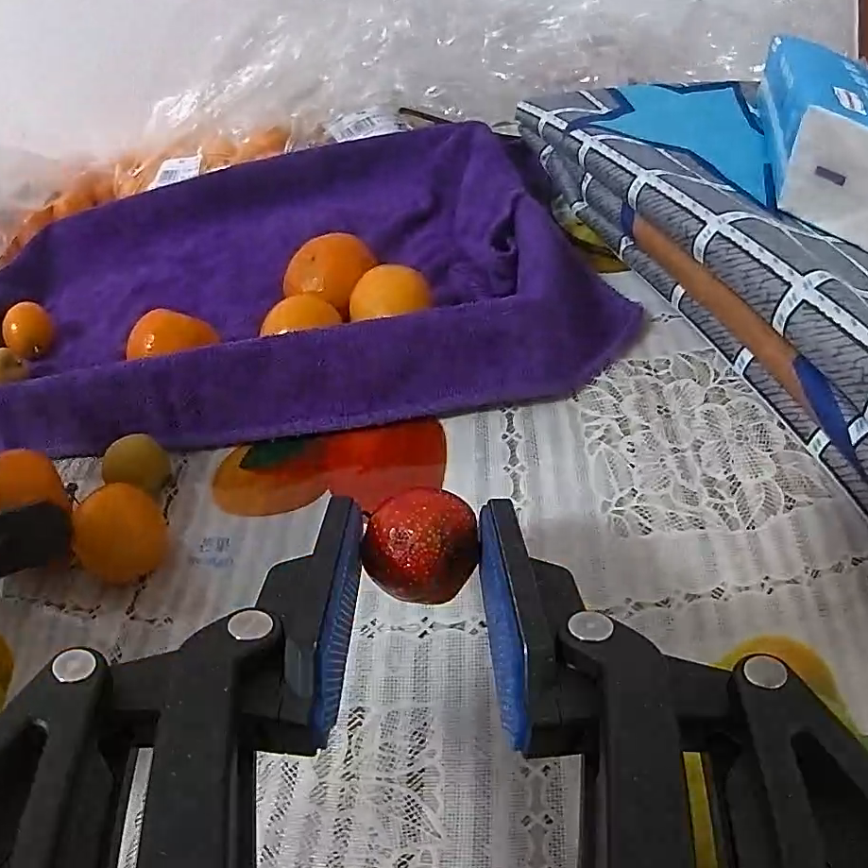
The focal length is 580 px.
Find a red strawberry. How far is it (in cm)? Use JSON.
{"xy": [419, 543], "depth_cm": 10.7}
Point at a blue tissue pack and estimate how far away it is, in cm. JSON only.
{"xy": [854, 151], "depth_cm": 18.1}
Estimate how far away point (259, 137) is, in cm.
41.0
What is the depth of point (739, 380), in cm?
18.6
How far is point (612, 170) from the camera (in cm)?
22.8
